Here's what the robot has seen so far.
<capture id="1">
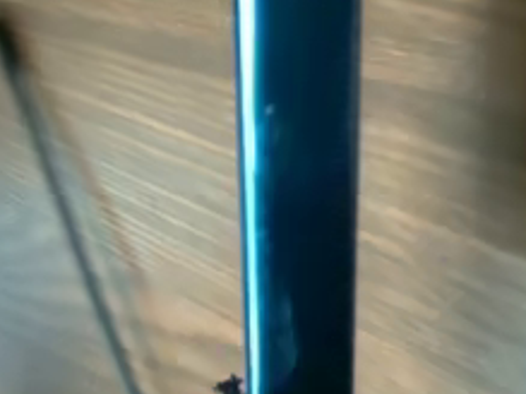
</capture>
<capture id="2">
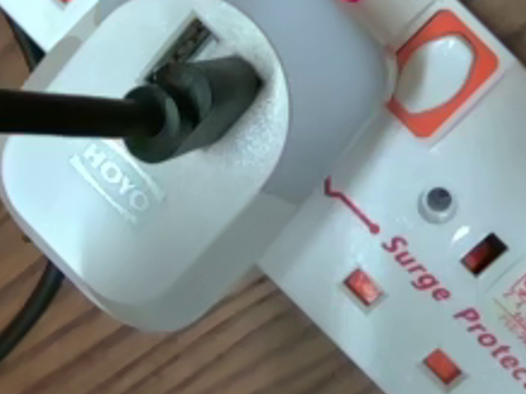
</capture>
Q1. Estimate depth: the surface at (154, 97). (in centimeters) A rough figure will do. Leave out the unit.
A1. 10

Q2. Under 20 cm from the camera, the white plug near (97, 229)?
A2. Yes.

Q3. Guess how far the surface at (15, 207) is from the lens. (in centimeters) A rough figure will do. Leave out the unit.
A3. 14

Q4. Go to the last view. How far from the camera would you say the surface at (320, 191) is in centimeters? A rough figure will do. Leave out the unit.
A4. 15

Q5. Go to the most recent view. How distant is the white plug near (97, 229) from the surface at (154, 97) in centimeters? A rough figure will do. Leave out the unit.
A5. 4

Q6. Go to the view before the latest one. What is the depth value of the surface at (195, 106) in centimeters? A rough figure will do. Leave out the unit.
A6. 23

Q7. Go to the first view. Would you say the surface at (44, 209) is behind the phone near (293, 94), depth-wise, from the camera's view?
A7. Yes.

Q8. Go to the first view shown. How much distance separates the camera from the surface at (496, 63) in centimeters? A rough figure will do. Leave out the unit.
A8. 16

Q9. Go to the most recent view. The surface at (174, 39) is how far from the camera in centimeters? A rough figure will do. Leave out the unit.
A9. 12

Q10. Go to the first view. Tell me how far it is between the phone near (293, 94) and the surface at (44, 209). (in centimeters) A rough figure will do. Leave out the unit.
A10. 28

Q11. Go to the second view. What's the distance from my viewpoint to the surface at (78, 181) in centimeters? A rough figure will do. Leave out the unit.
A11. 13

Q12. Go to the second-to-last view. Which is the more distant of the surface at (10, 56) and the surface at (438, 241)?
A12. surface at (10, 56)

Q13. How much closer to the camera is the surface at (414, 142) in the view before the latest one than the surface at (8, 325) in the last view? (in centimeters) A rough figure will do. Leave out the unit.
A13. 3

